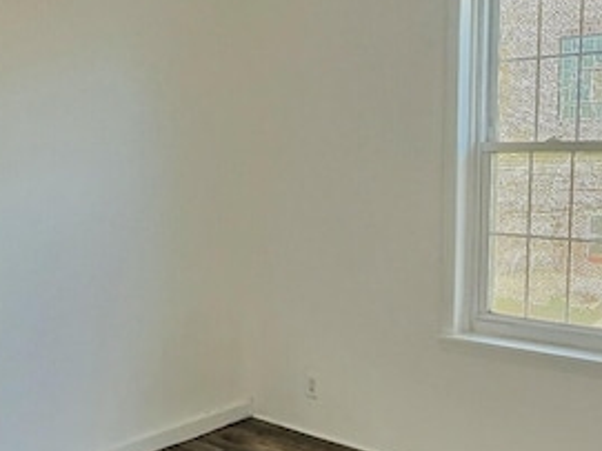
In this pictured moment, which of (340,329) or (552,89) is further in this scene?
(340,329)

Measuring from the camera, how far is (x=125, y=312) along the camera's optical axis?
139 inches

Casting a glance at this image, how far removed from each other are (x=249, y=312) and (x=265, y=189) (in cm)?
71

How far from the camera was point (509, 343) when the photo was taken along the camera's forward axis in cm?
306

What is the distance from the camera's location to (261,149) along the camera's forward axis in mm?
3995

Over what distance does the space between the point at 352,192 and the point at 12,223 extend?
61.6 inches

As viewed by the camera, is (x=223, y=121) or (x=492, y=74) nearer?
(x=492, y=74)

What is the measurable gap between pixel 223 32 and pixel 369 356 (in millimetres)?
1894

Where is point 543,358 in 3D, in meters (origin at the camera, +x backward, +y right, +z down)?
(-2.91, 1.03, 0.57)

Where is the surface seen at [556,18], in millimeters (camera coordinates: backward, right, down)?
(-2963, 1097, -880)

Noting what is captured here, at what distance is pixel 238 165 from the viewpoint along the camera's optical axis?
4000 mm

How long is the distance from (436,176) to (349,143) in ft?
1.75

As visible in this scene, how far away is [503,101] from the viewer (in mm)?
3158

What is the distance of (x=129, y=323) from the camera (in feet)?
11.6

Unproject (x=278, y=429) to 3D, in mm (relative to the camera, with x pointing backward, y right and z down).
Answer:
(-3928, -114, 1146)

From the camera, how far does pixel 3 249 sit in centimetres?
306

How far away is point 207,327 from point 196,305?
0.15 m

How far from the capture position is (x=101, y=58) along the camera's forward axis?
11.0ft

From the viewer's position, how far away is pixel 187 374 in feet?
12.6

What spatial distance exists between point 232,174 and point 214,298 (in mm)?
697

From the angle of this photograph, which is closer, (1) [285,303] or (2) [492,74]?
(2) [492,74]
